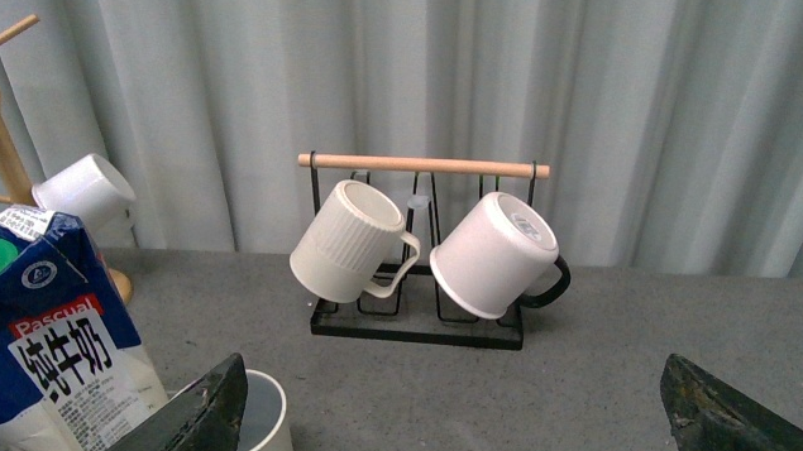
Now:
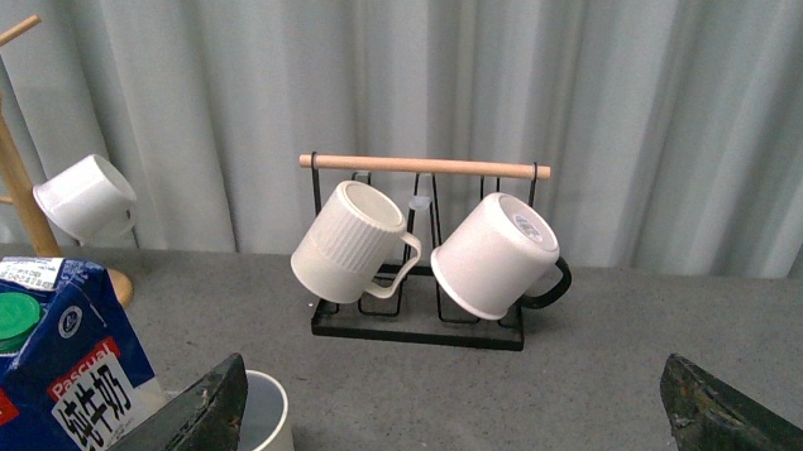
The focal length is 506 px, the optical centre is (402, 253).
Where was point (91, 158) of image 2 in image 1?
[90, 157]
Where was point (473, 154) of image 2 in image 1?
[472, 153]
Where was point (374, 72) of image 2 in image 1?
[373, 71]
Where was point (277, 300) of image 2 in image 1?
[276, 299]
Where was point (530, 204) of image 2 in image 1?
[529, 203]
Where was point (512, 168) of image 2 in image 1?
[511, 167]
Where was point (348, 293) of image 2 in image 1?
[347, 292]
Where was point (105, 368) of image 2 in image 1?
moved
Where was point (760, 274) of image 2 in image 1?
[760, 273]
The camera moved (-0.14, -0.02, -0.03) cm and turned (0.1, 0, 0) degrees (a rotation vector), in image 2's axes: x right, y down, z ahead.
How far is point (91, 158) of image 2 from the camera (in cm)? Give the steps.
Match in image 1: (90, 157)
Lens distortion: small
Without the rotation = (90, 157) rotated by (-0.1, 0, 0) degrees = (90, 158)
Parallax in x = 90 - 91 = -1 px, too small to triangulate
Estimated depth: about 51.9 cm
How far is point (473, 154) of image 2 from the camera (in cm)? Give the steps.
Match in image 1: (472, 153)
Lens distortion: small
Without the rotation = (472, 153) rotated by (-0.1, 0, 0) degrees = (472, 154)
Parallax in x = 472 - 473 = -1 px, too small to triangulate
Estimated depth: about 64.5 cm
